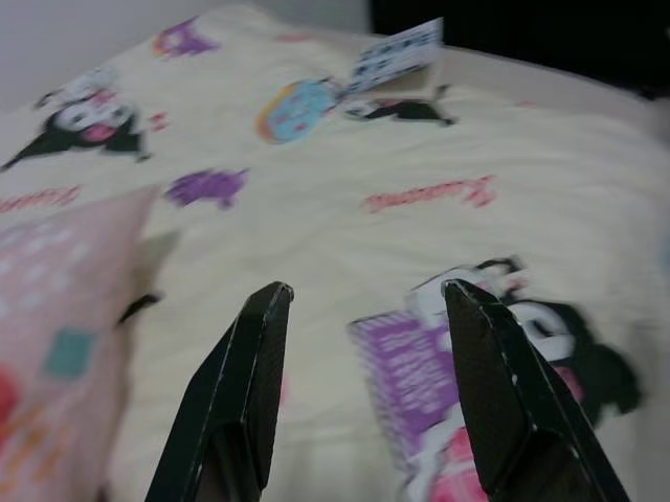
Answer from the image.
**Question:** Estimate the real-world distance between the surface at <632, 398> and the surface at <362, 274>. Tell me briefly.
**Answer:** My estimate is 265 mm.

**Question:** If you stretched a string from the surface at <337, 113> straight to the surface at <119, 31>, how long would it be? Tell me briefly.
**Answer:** ~496 mm

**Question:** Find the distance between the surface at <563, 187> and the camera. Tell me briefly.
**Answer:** I'd estimate 497 mm.

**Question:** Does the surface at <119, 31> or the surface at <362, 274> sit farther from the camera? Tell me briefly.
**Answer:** The farther one is the surface at <119, 31>.

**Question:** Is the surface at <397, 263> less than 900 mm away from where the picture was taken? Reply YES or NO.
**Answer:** YES

